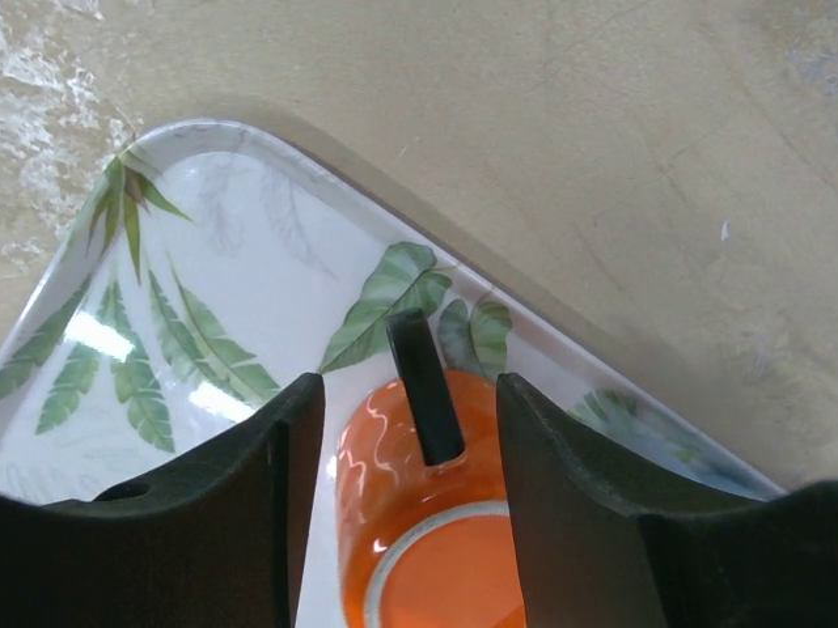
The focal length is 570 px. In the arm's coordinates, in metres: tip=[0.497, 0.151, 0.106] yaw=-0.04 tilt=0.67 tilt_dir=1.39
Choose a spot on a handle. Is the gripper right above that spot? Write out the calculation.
Handle: at (407, 326)
Going straight down, the gripper lands at: (401, 353)
Gap right in the picture ≈ 0.003 m
Gap up in the picture ≈ 0.006 m
Picture right, in the arm's axes = (cos(yaw), sin(yaw)) = (cos(-0.04), sin(-0.04)) = (0.999, -0.040)
Picture up, in the arm's axes = (-sin(yaw), cos(yaw)) = (0.040, 0.999)
Move = gap right × picture right + gap up × picture up = 0.003 × (0.999, -0.040) + 0.006 × (0.040, 0.999) = (0.003, 0.006) m
New position = tip + move = (0.497, 0.151) + (0.003, 0.006) = (0.500, 0.157) m
Length of the move = √(0.003² + 0.006²) = 0.007 m
Lined up (within 0.02 m)? 0.007 < 0.02, so yes
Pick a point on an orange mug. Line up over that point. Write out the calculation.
Orange mug: at (423, 516)
Going straight down, the gripper lands at: (401, 353)
Gap right in the picture ≈ 0.004 m
Gap up in the picture ≈ -0.040 m
Picture right, in the arm's axes = (cos(yaw), sin(yaw)) = (cos(-0.04), sin(-0.04)) = (0.999, -0.040)
Picture up, in the arm's axes = (-sin(yaw), cos(yaw)) = (0.040, 0.999)
Move = gap right × picture right + gap up × picture up = 0.004 × (0.999, -0.040) + (-0.040) × (0.040, 0.999) = (0.002, -0.040) m
New position = tip + move = (0.497, 0.151) + (0.002, -0.040) = (0.499, 0.111) m
Length of the move = √(0.002² + (-0.040)²) = 0.040 m
Already lined up (within 0.02 m)? 0.040 ≥ 0.02, so no
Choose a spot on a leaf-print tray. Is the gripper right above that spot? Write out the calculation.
Leaf-print tray: at (233, 271)
Going straight down, the gripper lands at: (401, 353)
Gap right in the picture ≈ -0.060 m
Gap up in the picture ≈ 0.019 m
Picture right, in the arm's axes = (cos(yaw), sin(yaw)) = (cos(-0.04), sin(-0.04)) = (0.999, -0.040)
Picture up, in the arm's axes = (-sin(yaw), cos(yaw)) = (0.040, 0.999)
Move = gap right × picture right + gap up × picture up = -0.060 × (0.999, -0.040) + 0.019 × (0.040, 0.999) = (-0.059, 0.021) m
New position = tip + move = (0.497, 0.151) + (-0.059, 0.021) = (0.438, 0.172) m
Length of the move = √((-0.059)² + 0.021²) = 0.063 m
Lined up (within 0.02 m)? 0.063 ≥ 0.02, so no
